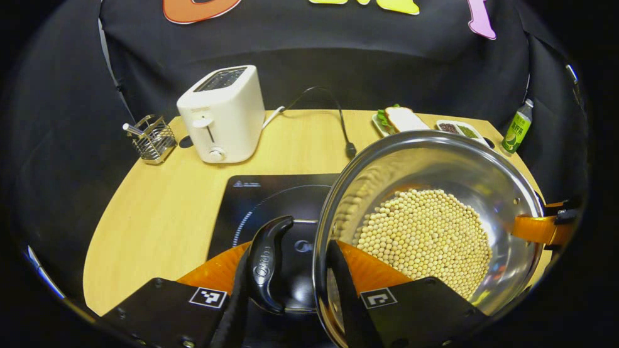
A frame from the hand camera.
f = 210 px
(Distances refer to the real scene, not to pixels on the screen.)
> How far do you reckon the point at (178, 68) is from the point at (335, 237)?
Roughly 66.2 centimeters.
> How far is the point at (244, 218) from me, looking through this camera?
Roughly 24.5 centimeters.
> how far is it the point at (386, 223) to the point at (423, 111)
Roughly 62.6 centimeters.
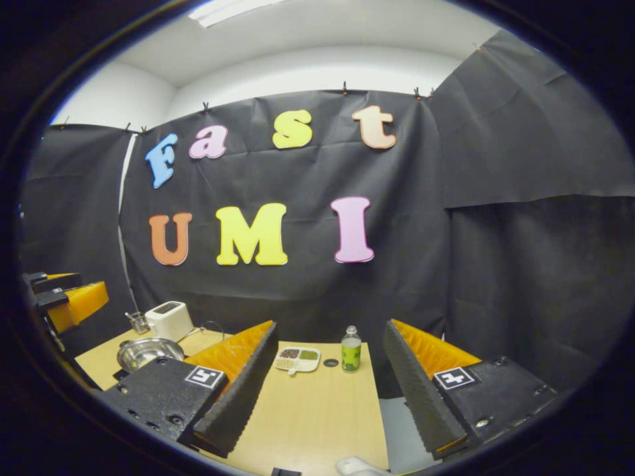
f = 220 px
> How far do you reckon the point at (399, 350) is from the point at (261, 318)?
Roughly 95.9 centimeters.
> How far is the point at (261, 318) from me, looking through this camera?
Roughly 93.6 centimeters.
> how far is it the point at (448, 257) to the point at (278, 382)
Roughly 89.0 centimeters.
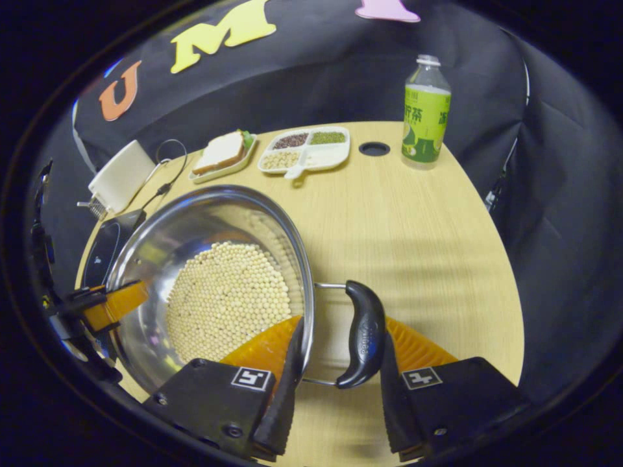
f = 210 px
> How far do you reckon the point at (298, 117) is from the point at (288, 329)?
Roughly 61.6 centimeters.
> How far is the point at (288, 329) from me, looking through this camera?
Roughly 11.9 centimeters.
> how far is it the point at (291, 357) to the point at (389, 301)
Roughly 12.3 centimeters.
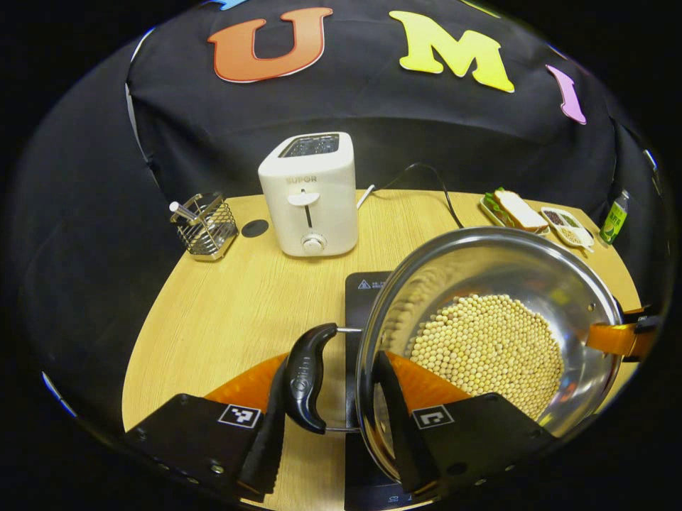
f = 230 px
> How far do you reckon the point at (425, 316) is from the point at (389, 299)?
Roughly 7.0 centimeters.
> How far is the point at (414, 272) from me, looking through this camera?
Roughly 16.0 centimeters.
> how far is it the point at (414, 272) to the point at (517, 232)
Roughly 12.9 centimeters.
